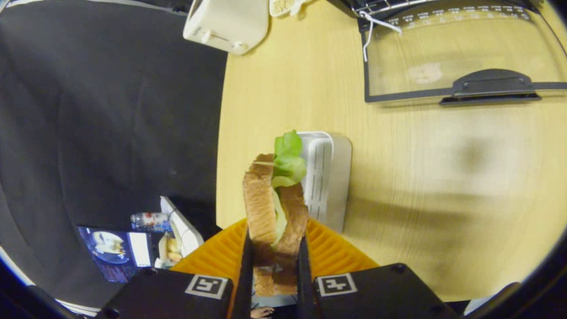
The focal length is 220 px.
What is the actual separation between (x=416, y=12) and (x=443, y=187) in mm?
235

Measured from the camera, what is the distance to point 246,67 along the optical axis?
17.91 inches

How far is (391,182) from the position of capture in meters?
0.23

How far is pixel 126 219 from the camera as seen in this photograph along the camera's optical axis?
30.68 inches

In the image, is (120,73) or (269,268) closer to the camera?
(269,268)

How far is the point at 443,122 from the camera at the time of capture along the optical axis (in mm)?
183

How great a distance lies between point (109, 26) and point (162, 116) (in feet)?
1.72

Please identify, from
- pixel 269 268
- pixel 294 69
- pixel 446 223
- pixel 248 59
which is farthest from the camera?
pixel 248 59

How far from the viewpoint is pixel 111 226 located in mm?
726

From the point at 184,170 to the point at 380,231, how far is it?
0.90m

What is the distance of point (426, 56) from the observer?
0.19m

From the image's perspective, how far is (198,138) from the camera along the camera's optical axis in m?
0.93

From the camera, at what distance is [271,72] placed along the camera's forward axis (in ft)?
1.28

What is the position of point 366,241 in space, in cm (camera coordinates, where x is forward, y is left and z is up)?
(24.4, -10.3, -12.0)

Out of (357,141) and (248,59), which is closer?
(357,141)

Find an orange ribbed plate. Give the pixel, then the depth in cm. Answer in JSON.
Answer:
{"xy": [336, 251], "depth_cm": 10.1}

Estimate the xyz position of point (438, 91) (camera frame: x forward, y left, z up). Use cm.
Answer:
(15.4, -14.3, 6.6)

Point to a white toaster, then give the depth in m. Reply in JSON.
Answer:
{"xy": [228, 12], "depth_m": 0.313}
